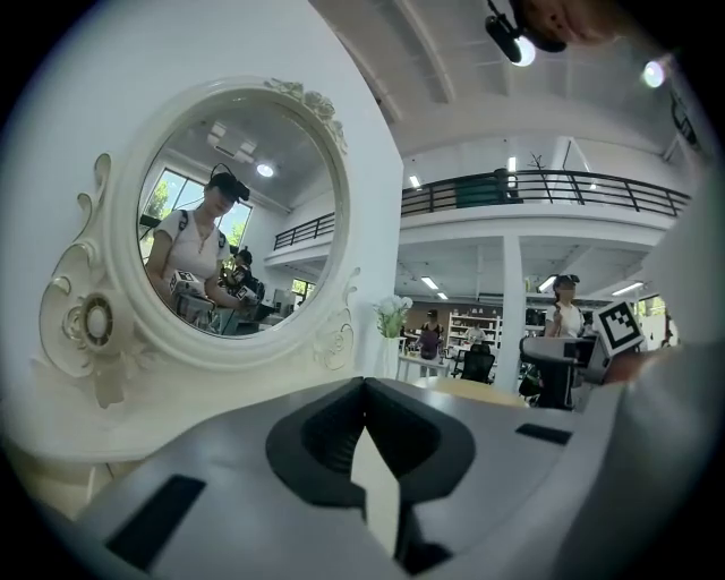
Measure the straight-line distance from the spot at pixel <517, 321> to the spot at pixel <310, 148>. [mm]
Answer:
Somewhere around 2616 millimetres.
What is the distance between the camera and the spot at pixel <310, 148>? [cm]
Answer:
38.1 centimetres.
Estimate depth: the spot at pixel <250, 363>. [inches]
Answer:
Looks like 10.4 inches.
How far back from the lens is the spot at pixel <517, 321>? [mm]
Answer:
Depth: 1713 millimetres.
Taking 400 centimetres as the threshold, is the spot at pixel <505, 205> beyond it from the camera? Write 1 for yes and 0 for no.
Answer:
0
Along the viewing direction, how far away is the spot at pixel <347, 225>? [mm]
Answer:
Its depth is about 478 millimetres.
